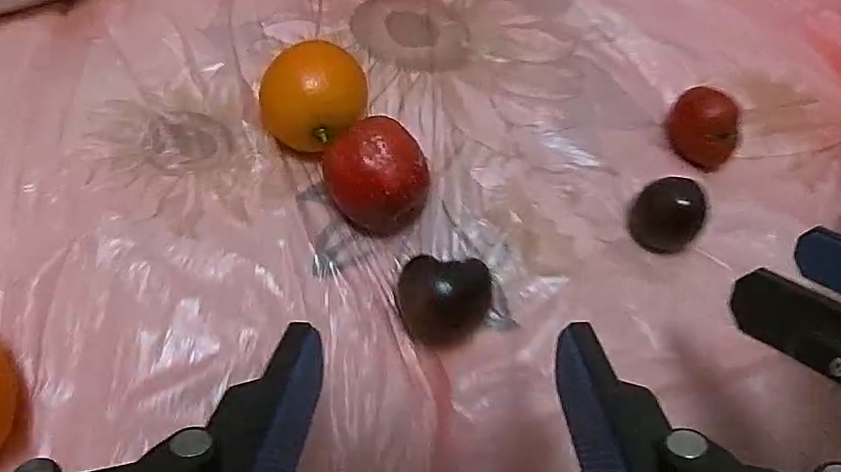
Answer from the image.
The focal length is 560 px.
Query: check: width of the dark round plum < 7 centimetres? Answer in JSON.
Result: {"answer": true}
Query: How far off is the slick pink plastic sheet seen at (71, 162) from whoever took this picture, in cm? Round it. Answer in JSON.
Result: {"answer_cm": 16}
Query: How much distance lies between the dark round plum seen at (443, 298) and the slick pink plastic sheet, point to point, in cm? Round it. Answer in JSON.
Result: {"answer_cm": 13}
